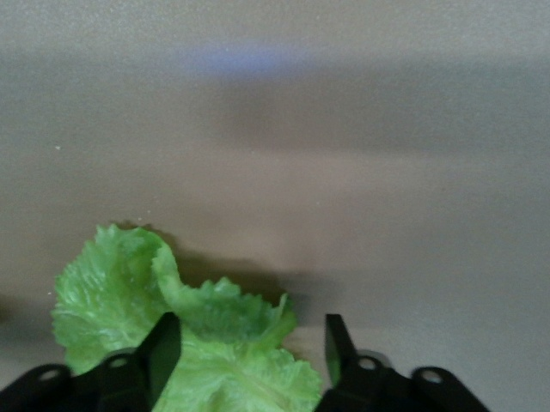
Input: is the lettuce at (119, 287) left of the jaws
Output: Yes.
